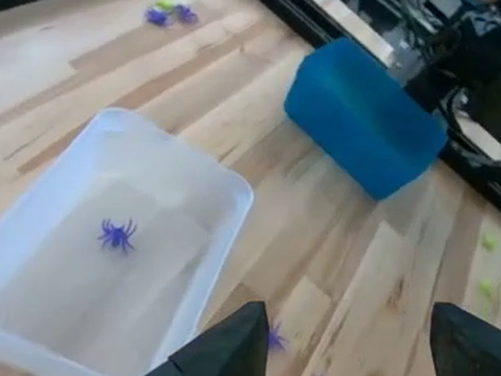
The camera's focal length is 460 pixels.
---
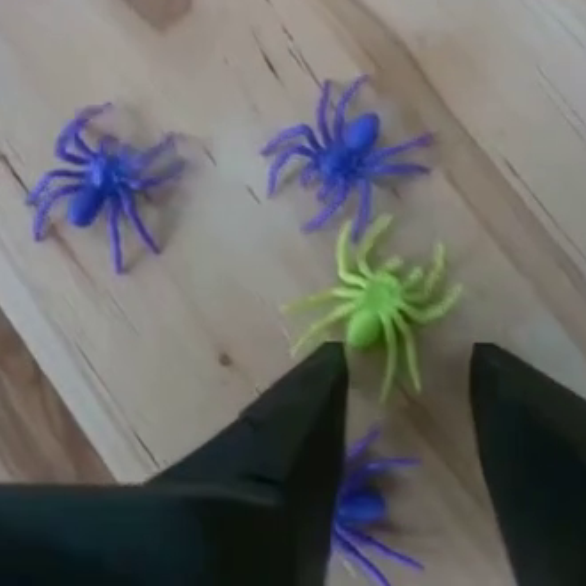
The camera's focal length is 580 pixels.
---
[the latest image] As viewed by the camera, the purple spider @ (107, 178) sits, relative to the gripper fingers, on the left.
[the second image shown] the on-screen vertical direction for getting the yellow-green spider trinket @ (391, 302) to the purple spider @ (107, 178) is up
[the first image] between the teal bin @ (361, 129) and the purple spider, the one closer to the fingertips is the purple spider.
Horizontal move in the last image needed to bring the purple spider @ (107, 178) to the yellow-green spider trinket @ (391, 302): right.
